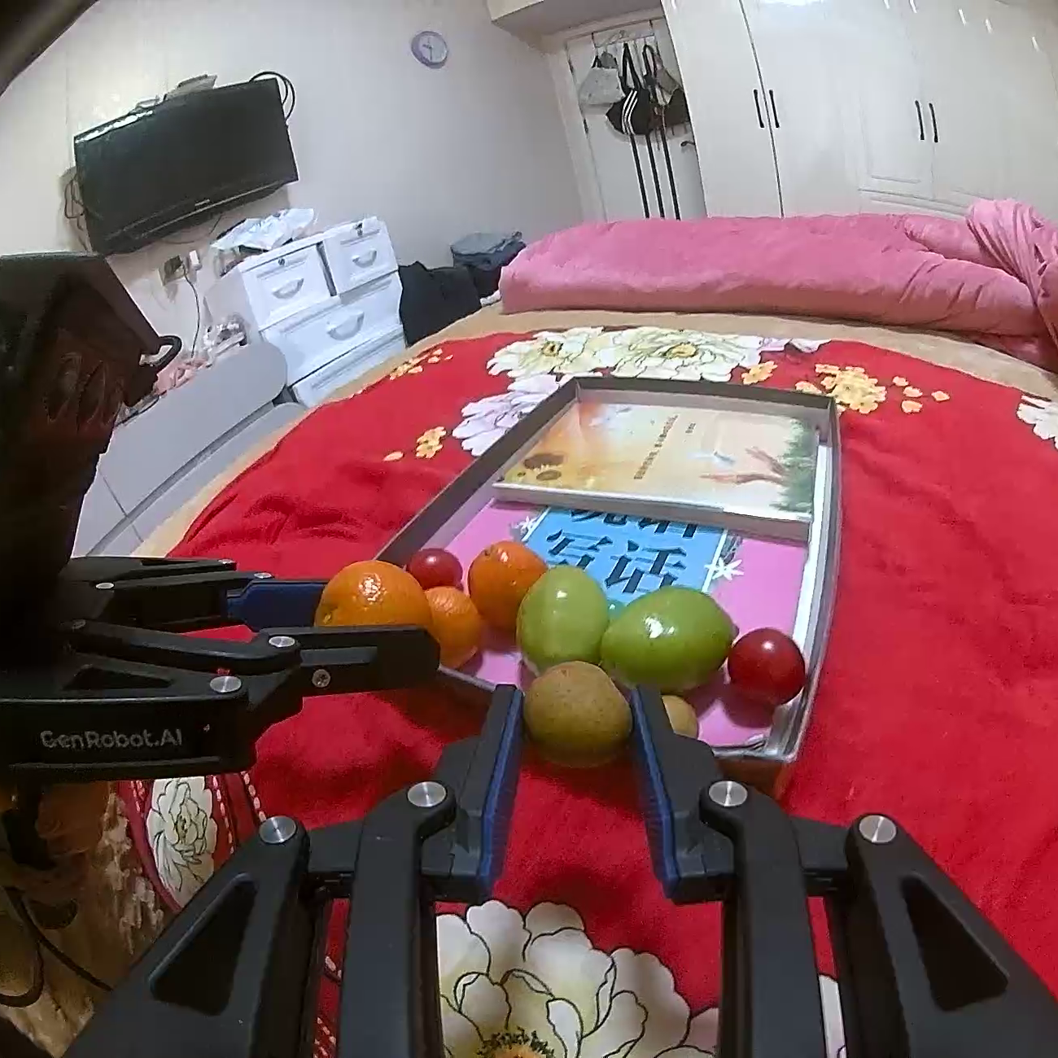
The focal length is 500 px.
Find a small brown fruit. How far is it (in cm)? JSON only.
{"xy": [576, 710], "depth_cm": 10.8}
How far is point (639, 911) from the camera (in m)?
0.141
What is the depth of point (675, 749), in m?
0.091
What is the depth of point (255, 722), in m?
0.084
